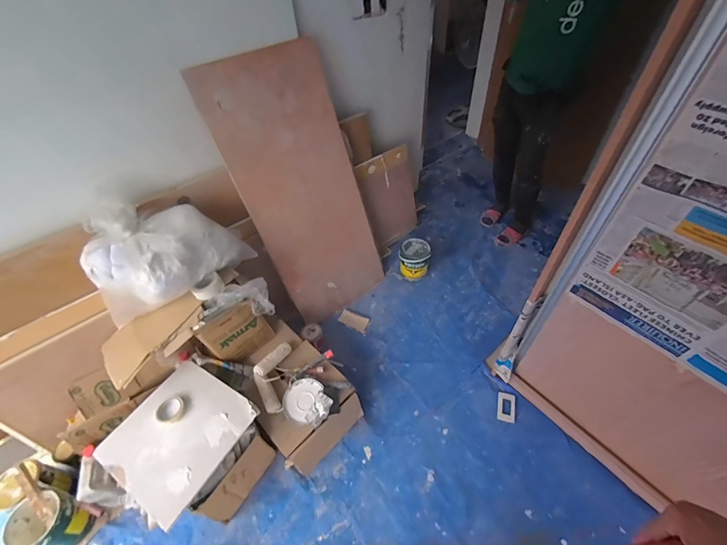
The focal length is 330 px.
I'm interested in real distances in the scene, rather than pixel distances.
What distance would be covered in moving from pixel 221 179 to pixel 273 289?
0.59 m

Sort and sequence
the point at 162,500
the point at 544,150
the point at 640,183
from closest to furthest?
the point at 640,183
the point at 162,500
the point at 544,150

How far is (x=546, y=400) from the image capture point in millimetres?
1375

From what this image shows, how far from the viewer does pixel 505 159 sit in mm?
2196

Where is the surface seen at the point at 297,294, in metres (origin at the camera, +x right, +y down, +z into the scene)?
(-0.346, 0.115, 1.713)

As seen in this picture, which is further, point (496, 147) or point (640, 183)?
point (496, 147)

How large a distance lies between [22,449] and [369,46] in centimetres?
243.7

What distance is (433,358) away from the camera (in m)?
1.64

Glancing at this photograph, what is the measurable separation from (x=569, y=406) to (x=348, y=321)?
1.06m

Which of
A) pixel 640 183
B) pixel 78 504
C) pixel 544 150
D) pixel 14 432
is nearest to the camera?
pixel 640 183

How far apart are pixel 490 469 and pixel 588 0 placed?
6.268 feet

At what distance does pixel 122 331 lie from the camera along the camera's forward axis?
1317mm

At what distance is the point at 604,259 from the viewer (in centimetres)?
88.7

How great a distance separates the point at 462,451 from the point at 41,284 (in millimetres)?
1785

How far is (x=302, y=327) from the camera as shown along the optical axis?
1763mm

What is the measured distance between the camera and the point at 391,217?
211.1 centimetres

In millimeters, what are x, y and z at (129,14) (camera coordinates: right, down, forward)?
(-879, -971, 1234)

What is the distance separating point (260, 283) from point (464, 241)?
4.588 feet

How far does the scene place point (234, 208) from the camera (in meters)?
1.60

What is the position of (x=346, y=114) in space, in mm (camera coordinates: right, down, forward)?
(-86, -777, 1619)

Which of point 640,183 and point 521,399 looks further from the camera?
point 521,399

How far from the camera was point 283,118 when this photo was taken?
1442 millimetres

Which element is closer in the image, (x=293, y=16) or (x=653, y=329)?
(x=653, y=329)
